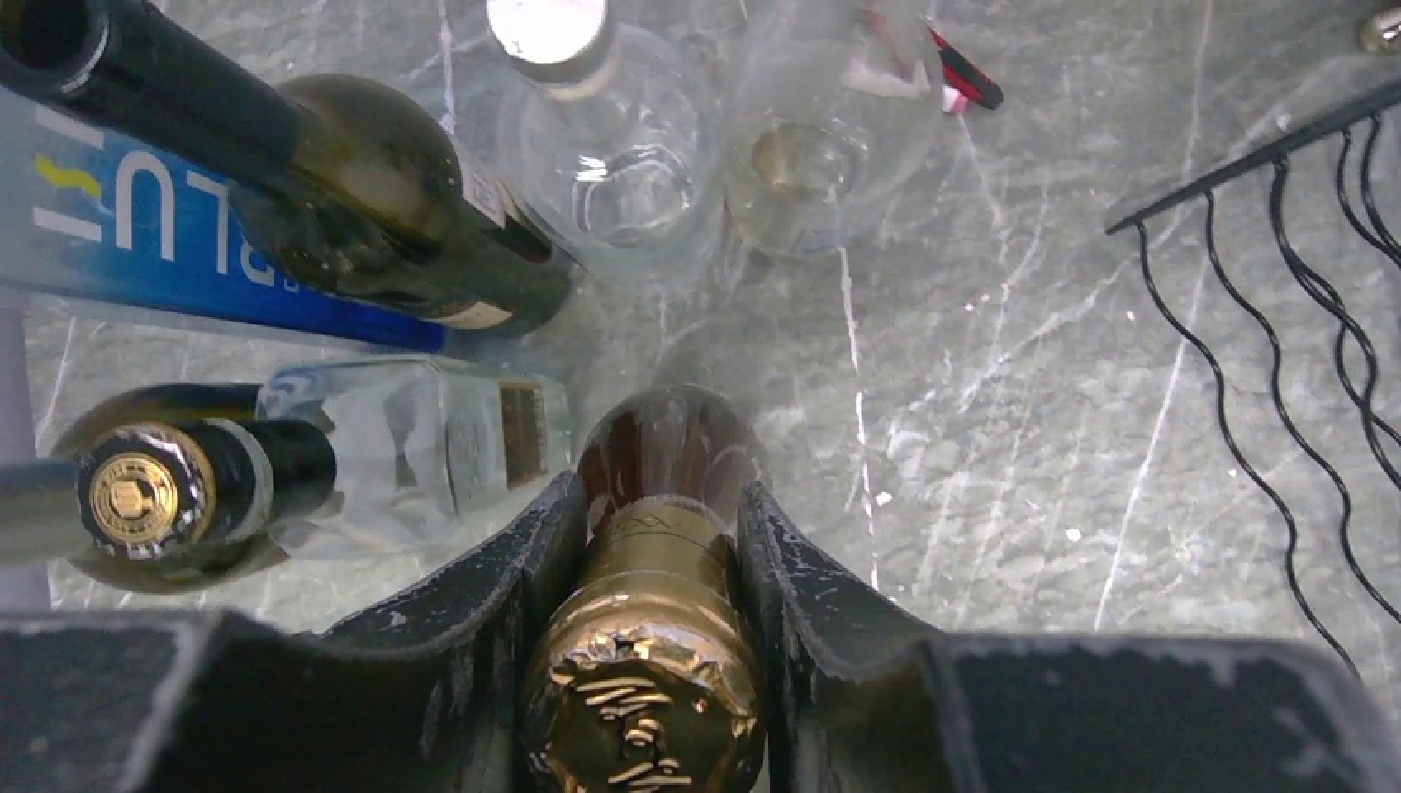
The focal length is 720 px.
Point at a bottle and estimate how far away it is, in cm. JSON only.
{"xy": [372, 210], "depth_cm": 22.4}
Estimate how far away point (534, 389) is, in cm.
34.7
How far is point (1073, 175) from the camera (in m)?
0.410
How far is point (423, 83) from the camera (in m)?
0.425
